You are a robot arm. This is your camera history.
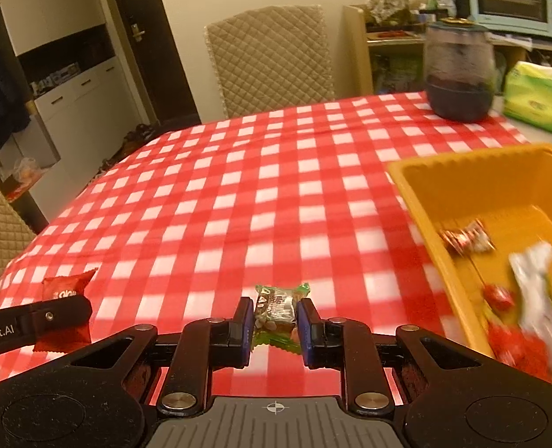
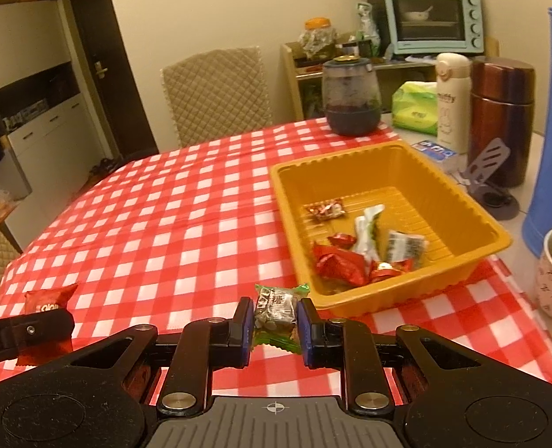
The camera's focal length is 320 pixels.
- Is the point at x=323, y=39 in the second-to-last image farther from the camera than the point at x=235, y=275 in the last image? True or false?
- true
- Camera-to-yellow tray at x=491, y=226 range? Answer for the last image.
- around 0.284 meters
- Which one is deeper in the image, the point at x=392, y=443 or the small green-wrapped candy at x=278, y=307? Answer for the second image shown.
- the small green-wrapped candy at x=278, y=307
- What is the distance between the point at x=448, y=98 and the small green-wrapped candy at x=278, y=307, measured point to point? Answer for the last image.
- around 0.536 meters
